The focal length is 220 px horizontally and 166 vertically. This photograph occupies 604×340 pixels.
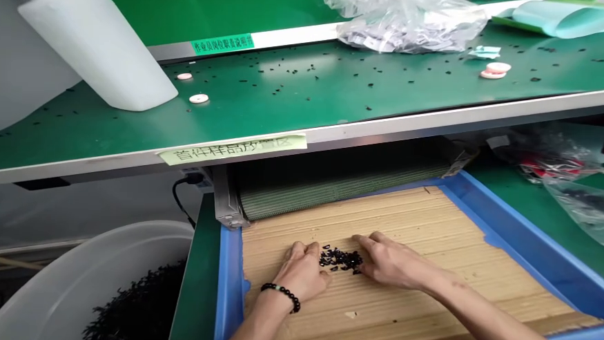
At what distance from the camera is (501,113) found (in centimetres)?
16.8

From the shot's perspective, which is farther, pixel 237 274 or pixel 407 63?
pixel 237 274

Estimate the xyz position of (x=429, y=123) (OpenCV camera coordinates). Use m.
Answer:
(0.097, -0.047, 0.169)

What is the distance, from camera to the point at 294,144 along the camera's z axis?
169 millimetres

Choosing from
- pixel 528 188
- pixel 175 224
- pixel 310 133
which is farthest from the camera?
pixel 175 224

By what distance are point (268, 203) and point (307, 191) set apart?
79mm

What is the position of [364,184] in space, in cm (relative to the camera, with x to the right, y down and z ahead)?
(12.1, 3.8, 43.3)

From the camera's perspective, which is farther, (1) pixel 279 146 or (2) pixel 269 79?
(2) pixel 269 79

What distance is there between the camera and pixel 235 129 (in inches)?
6.64

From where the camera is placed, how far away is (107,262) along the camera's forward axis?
798 millimetres

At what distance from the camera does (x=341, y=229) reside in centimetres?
49.0

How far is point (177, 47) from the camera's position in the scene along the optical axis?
319mm

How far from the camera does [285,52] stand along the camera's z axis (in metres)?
0.33

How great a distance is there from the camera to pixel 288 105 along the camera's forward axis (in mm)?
193

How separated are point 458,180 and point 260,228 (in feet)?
1.62

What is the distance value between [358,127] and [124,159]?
0.18 m

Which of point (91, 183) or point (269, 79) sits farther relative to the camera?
point (91, 183)

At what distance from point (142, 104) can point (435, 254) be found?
0.56 metres

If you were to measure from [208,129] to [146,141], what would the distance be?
0.157ft

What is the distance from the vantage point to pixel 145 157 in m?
0.16

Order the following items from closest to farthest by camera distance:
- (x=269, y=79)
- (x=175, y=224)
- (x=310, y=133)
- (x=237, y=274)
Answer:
(x=310, y=133) → (x=269, y=79) → (x=237, y=274) → (x=175, y=224)

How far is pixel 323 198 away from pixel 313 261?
14.3 cm

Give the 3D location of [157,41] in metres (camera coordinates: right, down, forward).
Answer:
(-0.279, -0.327, 0.405)
